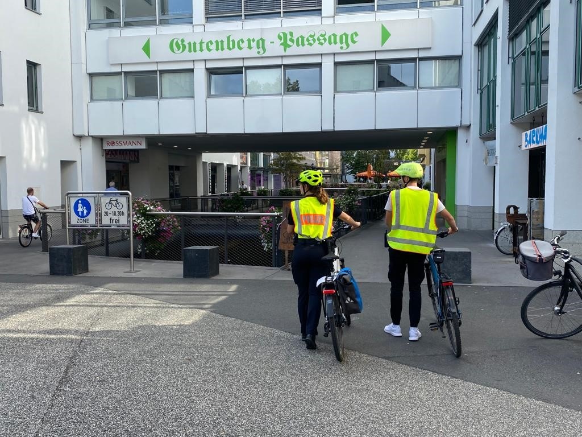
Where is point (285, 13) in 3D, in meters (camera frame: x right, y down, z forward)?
(-0.19, -7.26, 19.45)

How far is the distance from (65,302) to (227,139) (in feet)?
53.9

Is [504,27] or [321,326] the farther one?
[504,27]

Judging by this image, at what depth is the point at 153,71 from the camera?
20578mm

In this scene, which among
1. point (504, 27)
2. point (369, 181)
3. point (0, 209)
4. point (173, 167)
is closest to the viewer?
point (504, 27)

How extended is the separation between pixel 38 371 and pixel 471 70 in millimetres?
16832

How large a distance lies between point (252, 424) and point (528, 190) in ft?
44.9

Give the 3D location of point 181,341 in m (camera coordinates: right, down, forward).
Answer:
(-1.15, 1.30, 5.77)

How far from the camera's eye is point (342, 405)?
408 centimetres

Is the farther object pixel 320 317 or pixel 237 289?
pixel 237 289

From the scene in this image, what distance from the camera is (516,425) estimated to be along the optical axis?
3725 millimetres

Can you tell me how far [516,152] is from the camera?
14.6 m

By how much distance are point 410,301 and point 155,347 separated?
2.62 meters

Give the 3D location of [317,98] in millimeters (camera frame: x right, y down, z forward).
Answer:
(956, -4235, 19375)

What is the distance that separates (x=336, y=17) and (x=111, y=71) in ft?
28.6

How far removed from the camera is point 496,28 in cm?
1543

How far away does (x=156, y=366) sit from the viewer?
16.3 feet

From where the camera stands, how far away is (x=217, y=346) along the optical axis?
561cm

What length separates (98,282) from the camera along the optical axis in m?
9.49

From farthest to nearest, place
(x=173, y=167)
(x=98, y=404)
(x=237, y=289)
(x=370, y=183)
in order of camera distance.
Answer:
(x=370, y=183) > (x=173, y=167) > (x=237, y=289) > (x=98, y=404)

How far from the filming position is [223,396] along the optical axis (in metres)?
4.25

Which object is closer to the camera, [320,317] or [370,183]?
[320,317]

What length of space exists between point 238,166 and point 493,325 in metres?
41.2
